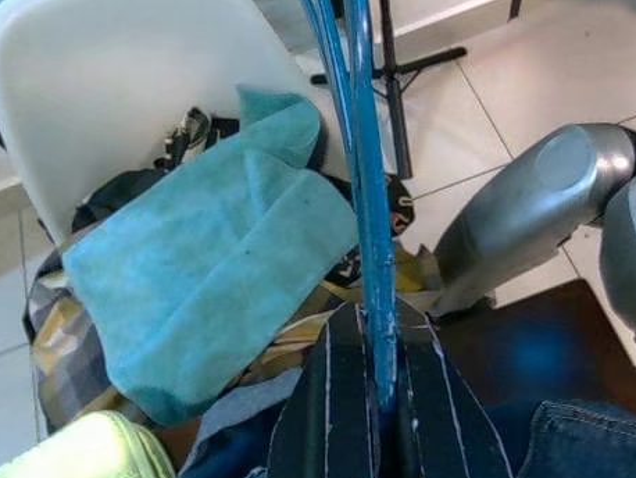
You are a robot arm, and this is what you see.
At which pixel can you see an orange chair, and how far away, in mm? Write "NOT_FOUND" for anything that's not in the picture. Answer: NOT_FOUND
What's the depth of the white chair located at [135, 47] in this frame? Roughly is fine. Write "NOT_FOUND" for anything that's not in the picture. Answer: 545 millimeters
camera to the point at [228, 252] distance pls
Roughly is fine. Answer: 500 millimeters
